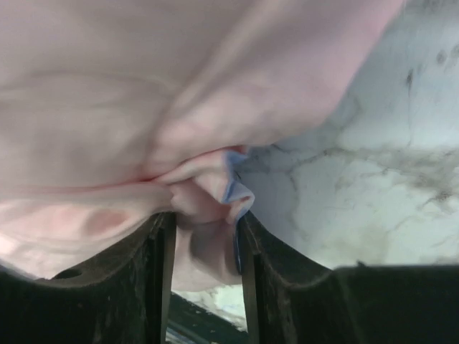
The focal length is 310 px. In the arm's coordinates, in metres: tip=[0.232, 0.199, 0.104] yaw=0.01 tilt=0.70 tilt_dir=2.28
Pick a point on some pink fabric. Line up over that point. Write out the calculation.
Pink fabric: at (91, 102)
Going straight down, the gripper lands at: (206, 213)
Gap right in the image ≈ -0.029 m
Gap up in the image ≈ 0.055 m
Image right, in the arm's axes = (cos(yaw), sin(yaw)) = (cos(0.01), sin(0.01)) = (1.000, 0.010)
Image up, in the arm's axes = (-sin(yaw), cos(yaw)) = (-0.010, 1.000)
Move = gap right · image right + gap up · image up = -0.029 · (1.000, 0.010) + 0.055 · (-0.010, 1.000) = (-0.030, 0.055) m
New position = tip + move = (0.232, 0.199) + (-0.030, 0.055) = (0.202, 0.254) m
Length of the move = √((-0.030)² + 0.055²) = 0.063 m
Lined up before the move (within 0.02 m)? 0.063 ≥ 0.02, so no
